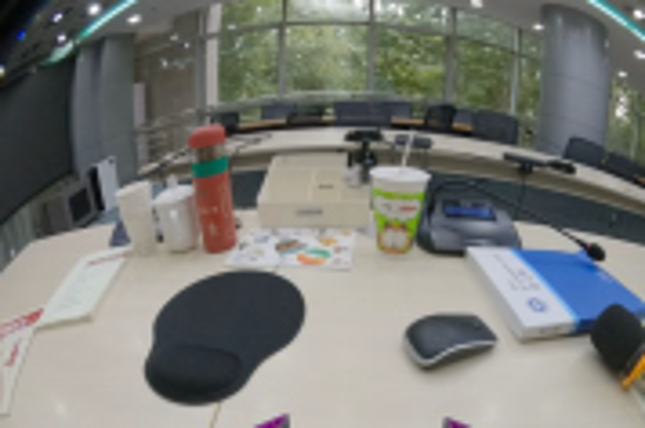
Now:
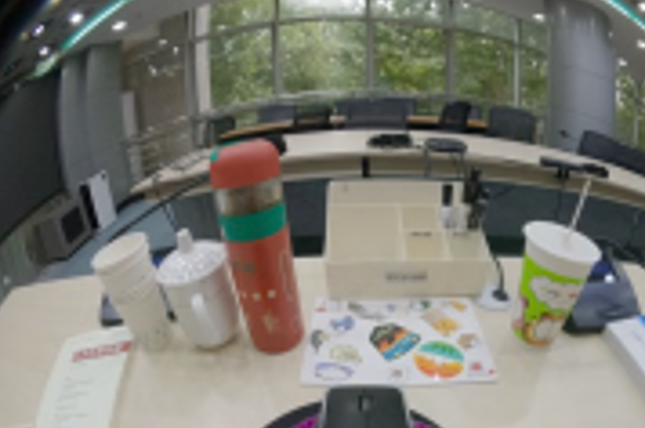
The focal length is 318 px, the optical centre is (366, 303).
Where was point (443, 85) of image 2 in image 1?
[443, 90]
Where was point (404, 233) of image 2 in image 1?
[313, 185]
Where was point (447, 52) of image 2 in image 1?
[448, 59]
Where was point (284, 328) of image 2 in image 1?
[221, 233]
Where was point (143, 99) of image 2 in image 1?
[153, 91]
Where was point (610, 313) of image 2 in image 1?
[477, 242]
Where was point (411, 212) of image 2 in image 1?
[323, 173]
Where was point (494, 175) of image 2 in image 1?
[453, 168]
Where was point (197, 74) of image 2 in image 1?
[206, 69]
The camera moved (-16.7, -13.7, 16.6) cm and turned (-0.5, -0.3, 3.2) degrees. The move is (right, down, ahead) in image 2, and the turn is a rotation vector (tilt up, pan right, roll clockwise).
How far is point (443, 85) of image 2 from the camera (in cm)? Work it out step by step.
Same point in image 1: (443, 90)
Lens distortion: too large to triangulate
Depth ≈ 391.9 cm
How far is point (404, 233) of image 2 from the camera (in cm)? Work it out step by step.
Same point in image 1: (313, 185)
Lens distortion: too large to triangulate
Depth ≈ 42.9 cm
